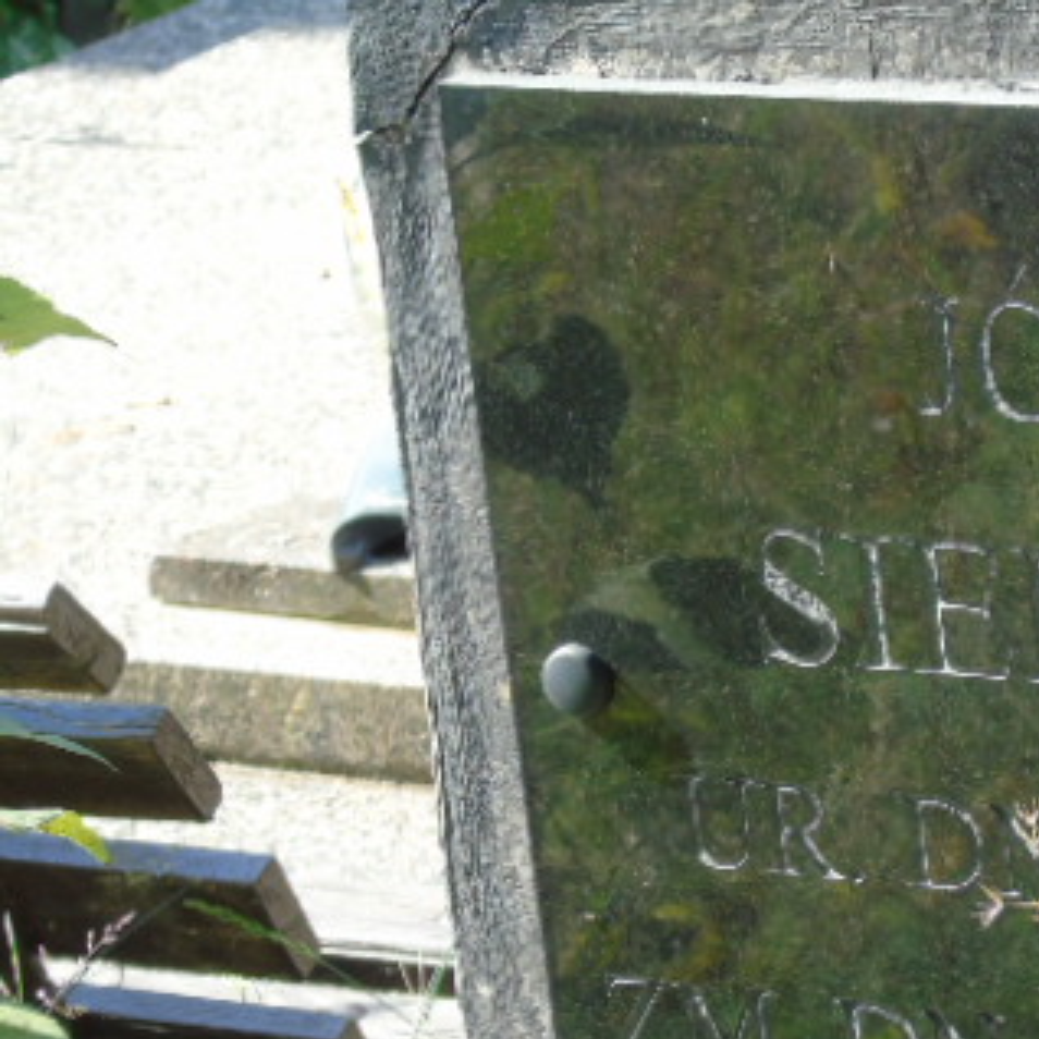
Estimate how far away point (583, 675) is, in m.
2.817
